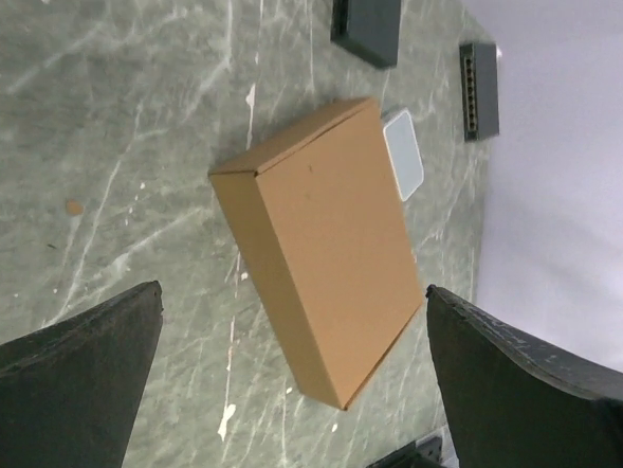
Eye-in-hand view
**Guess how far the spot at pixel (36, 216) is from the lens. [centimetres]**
28.9 centimetres

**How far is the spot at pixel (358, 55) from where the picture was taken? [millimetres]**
535 millimetres

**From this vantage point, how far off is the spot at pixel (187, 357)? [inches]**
15.0 inches

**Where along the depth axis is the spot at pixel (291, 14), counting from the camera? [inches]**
17.8 inches

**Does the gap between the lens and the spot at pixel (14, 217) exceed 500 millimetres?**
no

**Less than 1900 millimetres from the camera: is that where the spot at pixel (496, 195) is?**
yes

